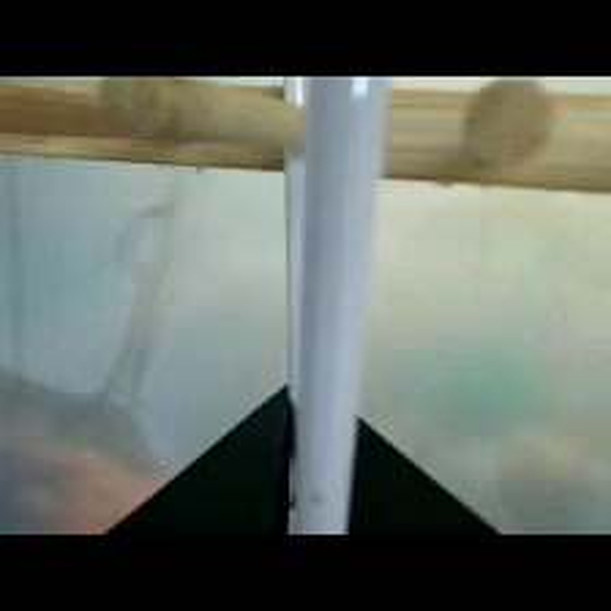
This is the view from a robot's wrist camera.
The distance between the camera and the point at 110,407 comes out to 8.6in.
The distance between the camera and the point at 606,268 comes out to 6.2in.
The distance between the camera and the point at 25,391 comes out to 9.0in.
The distance between the camera and the point at 574,225 comes out to 6.2in.
The distance between the camera and the point at 175,342 comes out to 8.0in.
The distance between the camera and the point at 500,328 comes out to 6.7in.
The distance between the lens and the point at 34,238 is 8.4in.
